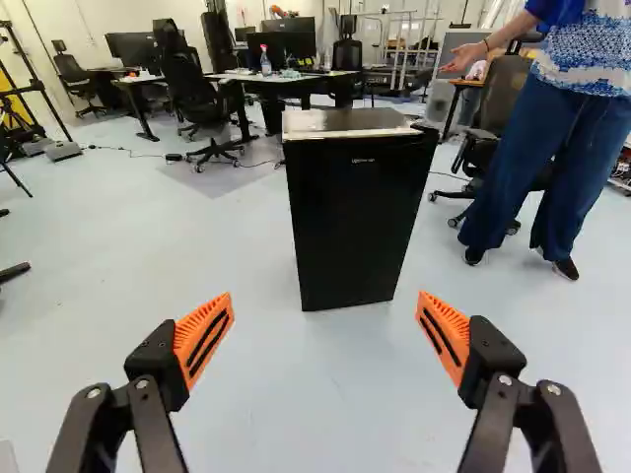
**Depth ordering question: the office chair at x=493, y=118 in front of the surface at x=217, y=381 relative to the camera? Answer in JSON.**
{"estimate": false}

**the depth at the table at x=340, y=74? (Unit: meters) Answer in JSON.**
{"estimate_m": 2.21}

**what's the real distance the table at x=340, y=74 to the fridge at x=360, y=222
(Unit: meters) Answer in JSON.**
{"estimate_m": 2.07}

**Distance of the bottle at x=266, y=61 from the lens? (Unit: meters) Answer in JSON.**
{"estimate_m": 2.06}

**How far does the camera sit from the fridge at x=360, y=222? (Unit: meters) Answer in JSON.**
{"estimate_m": 0.84}

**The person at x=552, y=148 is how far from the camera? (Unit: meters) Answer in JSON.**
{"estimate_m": 0.95}

